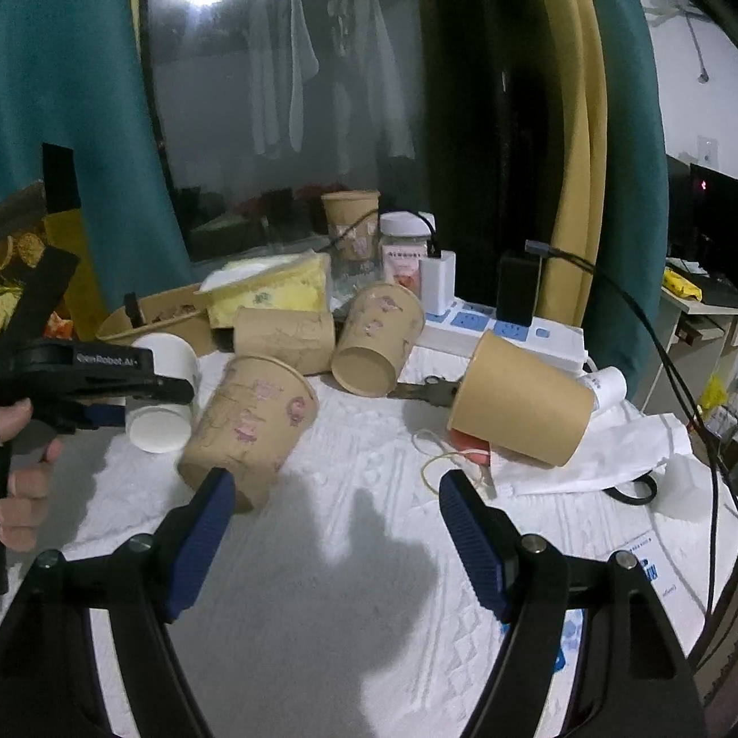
**Question:** If this photo were rotated 180 degrees, would the brown cup at (385, 321) end up to the left or right of the white paper cup at (154, 426)?
**Answer:** Left.

**Question:** Suppose the white paper cup at (154, 426) stays put and the power strip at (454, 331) gets nudged away from it. Seen from the camera, does the power strip slide right or left?
**Answer:** Right.

